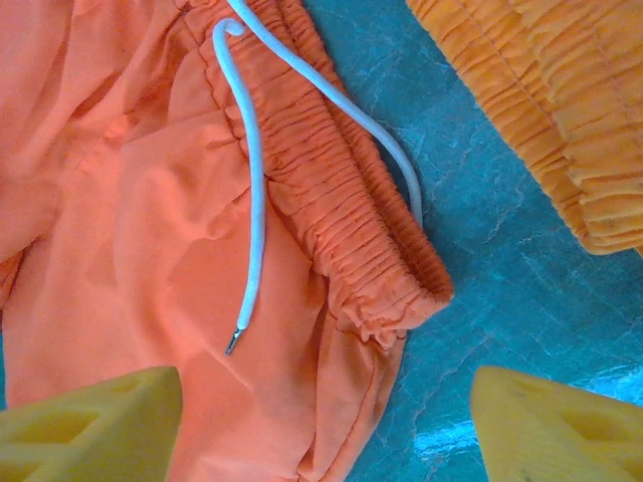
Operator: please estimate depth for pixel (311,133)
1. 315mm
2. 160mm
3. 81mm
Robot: 2. 160mm
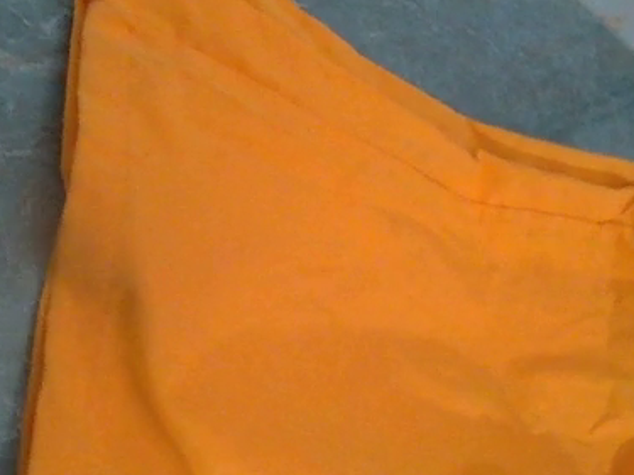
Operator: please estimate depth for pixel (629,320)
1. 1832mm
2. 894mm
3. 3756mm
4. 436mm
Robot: 4. 436mm
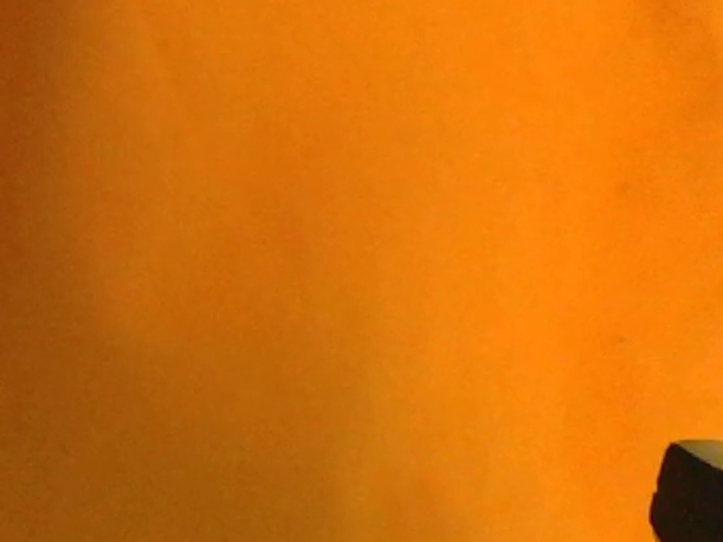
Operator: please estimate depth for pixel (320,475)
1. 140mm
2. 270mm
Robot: 1. 140mm
